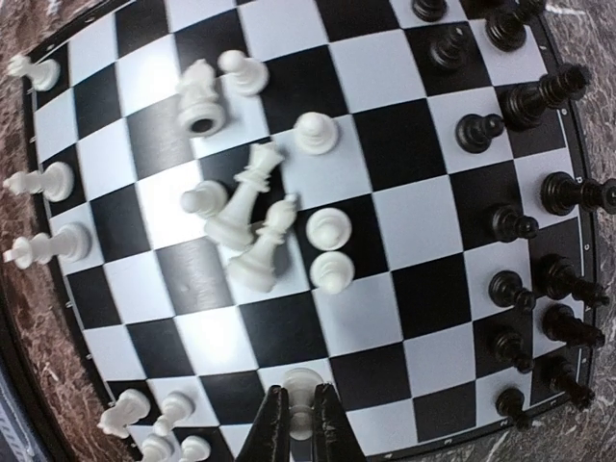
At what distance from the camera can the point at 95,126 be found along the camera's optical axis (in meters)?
0.133

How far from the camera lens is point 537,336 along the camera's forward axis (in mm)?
122

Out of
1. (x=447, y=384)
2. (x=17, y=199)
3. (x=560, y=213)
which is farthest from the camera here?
(x=17, y=199)

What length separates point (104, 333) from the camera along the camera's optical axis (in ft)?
0.481

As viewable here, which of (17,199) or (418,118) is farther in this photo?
(17,199)

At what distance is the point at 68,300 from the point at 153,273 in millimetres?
63

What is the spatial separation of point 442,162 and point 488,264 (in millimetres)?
47

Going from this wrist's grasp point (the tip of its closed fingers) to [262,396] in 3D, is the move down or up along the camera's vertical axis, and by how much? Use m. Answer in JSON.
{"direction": "down", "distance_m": 0.024}

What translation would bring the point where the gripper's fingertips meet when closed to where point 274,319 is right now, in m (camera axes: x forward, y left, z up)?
(0.041, 0.010, 0.016)

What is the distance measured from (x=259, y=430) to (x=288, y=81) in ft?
0.391

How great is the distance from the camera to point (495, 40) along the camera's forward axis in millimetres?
107

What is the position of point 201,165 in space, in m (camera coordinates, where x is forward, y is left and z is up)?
(0.130, 0.040, 0.027)

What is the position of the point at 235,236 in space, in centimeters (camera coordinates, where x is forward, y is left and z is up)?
(11.5, 2.3, -0.2)

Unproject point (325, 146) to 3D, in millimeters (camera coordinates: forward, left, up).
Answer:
(119, -10, 31)

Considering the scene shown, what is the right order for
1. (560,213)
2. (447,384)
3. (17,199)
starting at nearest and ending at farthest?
(560,213) → (447,384) → (17,199)

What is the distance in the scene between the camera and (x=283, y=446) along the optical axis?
0.064 metres

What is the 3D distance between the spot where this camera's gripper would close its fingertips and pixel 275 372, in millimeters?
46

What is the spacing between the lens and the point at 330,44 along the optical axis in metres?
0.118

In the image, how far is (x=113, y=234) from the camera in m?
0.138

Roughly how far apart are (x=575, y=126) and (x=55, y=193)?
249mm

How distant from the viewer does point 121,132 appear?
13.2cm

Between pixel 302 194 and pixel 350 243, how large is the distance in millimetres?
26

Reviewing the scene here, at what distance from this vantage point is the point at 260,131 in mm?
125

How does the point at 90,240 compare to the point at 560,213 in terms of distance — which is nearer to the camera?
the point at 560,213

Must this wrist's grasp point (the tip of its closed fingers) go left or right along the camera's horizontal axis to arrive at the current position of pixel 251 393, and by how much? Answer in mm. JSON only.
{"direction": "left", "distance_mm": 22}

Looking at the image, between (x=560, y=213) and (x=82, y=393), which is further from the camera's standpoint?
(x=82, y=393)

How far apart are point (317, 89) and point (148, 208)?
8.7cm
